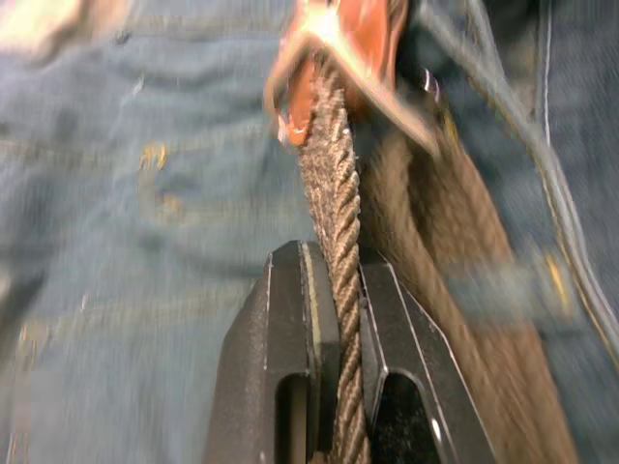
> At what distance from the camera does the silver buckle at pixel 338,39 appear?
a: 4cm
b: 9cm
b
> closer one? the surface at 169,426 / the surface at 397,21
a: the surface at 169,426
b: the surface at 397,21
b
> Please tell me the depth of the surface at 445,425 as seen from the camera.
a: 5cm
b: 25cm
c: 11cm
a
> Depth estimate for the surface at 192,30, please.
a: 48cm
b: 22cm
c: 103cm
b
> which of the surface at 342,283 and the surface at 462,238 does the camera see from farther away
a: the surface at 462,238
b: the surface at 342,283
a
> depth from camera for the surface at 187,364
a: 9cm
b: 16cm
b
